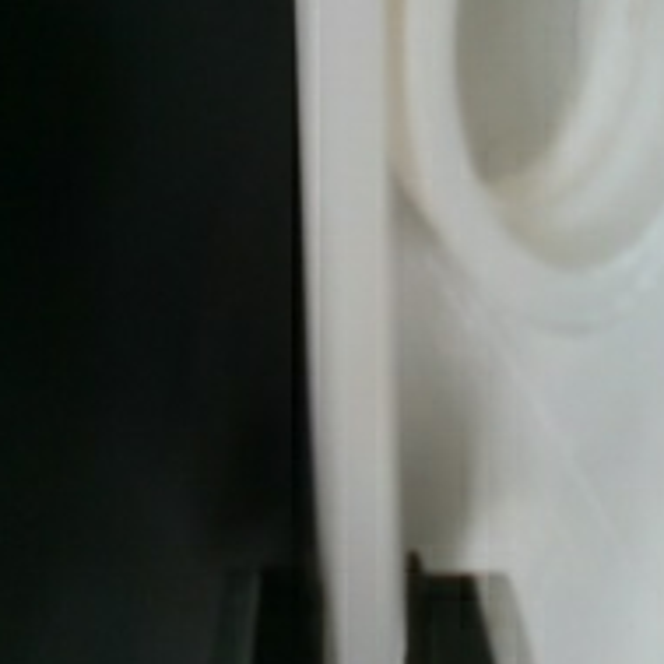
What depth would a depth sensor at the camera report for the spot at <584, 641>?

11.5 centimeters

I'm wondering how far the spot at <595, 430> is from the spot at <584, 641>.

2.6 centimeters

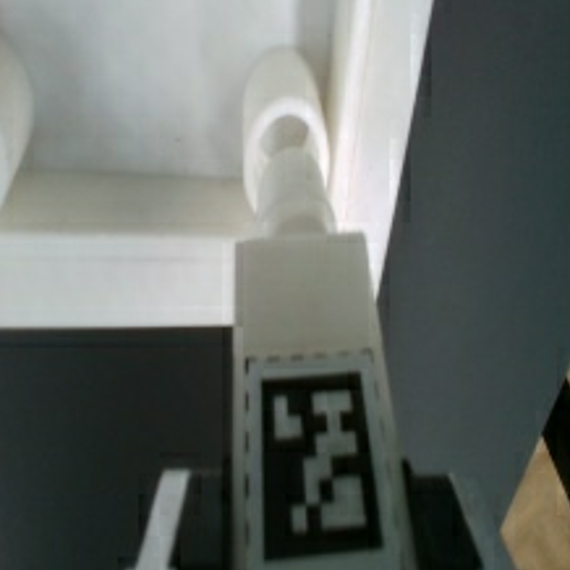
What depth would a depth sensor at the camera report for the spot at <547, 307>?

24.3 centimeters

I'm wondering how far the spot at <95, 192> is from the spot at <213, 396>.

9.6 centimeters

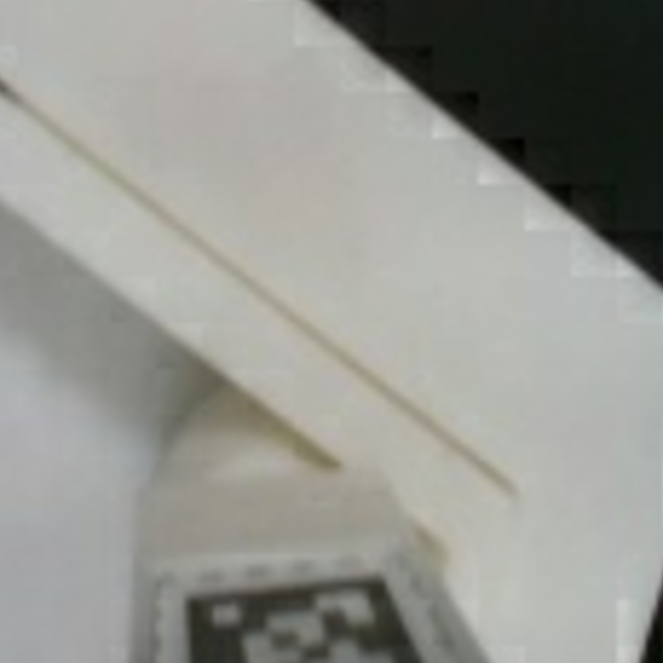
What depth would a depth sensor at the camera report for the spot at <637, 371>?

12.0 centimeters

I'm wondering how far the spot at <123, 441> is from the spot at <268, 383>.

3.5 centimeters

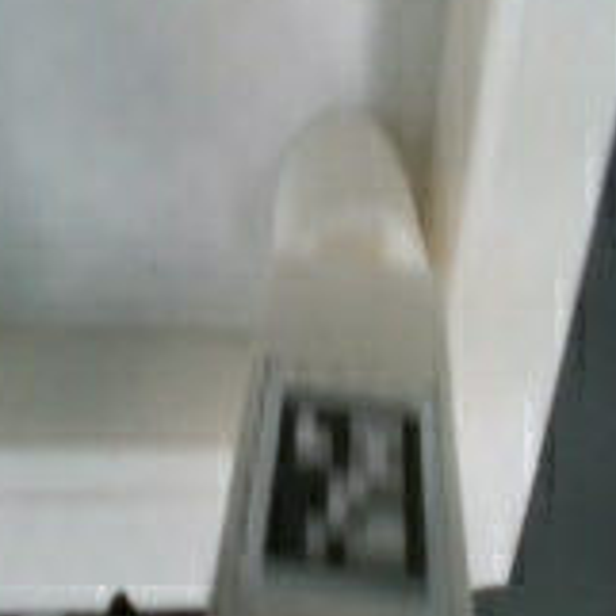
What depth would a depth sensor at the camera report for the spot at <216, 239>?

14.3 centimeters

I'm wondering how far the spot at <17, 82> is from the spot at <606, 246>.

13.9 centimeters

